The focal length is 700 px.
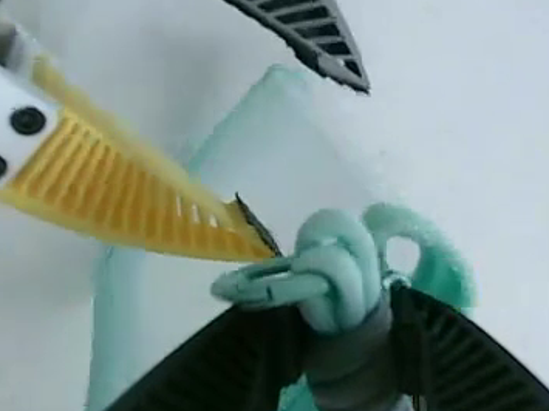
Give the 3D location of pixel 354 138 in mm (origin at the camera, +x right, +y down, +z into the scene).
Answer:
(44, -37, 379)

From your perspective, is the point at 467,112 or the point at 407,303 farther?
the point at 467,112

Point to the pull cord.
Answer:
(359, 408)

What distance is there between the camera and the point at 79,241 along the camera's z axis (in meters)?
0.33

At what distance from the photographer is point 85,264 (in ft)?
1.07

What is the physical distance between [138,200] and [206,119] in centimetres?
20.7

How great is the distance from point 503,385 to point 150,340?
0.806ft

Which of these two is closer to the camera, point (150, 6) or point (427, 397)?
point (427, 397)

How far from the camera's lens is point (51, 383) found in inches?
12.39

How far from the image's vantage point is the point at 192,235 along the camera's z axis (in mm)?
162

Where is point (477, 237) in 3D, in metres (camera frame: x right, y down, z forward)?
(0.116, 0.019, 0.391)

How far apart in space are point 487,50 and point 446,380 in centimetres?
35.5

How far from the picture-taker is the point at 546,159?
16.43 inches

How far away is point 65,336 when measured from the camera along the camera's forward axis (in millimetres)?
320

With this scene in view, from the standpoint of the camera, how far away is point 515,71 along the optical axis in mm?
422

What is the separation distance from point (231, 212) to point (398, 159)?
0.23m

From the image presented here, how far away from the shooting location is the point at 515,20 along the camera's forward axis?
1.409ft

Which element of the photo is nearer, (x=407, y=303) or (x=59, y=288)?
(x=407, y=303)
